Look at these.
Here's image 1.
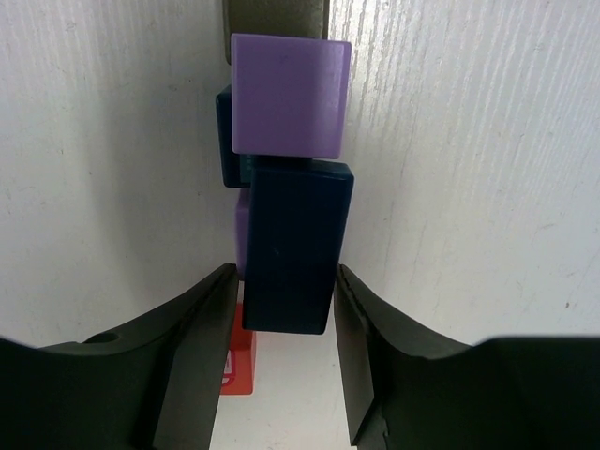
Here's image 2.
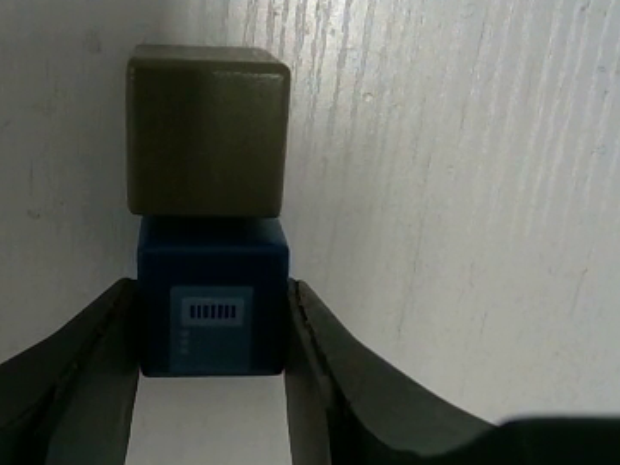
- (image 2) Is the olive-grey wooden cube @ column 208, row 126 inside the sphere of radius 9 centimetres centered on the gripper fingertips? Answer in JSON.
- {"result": true}
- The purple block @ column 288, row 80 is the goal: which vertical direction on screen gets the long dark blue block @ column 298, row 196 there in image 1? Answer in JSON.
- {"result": "up"}
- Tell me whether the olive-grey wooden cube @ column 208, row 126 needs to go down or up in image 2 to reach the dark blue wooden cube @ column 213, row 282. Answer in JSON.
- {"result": "down"}
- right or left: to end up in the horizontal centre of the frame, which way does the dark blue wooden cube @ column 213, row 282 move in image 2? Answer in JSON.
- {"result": "right"}
